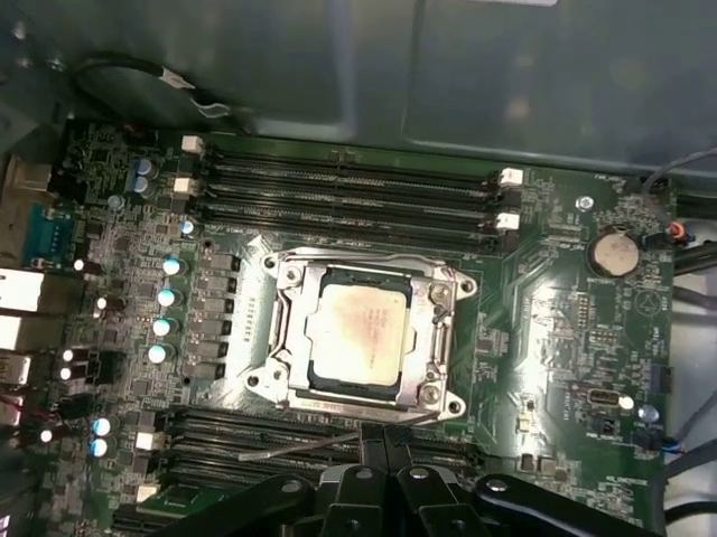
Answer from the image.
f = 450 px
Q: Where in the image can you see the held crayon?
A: No held crayon in view
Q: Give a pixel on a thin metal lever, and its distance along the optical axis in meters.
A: (x=337, y=440), 0.206 metres
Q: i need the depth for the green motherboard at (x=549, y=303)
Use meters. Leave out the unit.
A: 0.211
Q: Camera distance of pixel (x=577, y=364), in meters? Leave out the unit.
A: 0.208
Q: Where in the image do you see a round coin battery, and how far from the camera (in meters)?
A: (x=615, y=253), 0.206 metres
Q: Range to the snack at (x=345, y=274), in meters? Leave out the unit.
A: No snack in view
